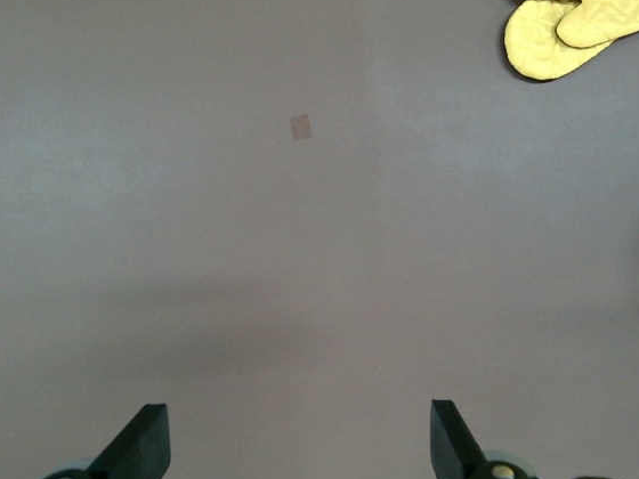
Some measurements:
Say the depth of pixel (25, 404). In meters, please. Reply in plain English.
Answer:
0.621 m from the camera.
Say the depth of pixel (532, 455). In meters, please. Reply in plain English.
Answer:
0.589 m from the camera.
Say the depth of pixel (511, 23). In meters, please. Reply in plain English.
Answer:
0.521 m from the camera.
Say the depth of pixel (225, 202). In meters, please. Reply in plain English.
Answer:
0.575 m from the camera.
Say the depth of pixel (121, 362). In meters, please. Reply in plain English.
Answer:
0.607 m from the camera.
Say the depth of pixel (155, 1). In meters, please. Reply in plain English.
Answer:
0.554 m from the camera.
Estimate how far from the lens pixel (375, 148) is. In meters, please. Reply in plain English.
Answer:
Somewhere near 0.557 m.
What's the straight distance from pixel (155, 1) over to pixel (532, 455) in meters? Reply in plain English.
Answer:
Best guess: 0.772 m.
